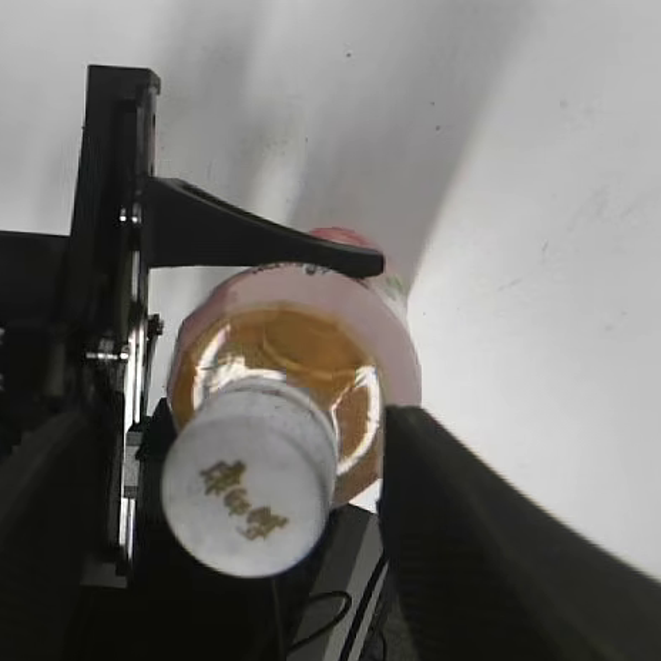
Q: need width of the cap at column 250, row 482
A: 1.1 in
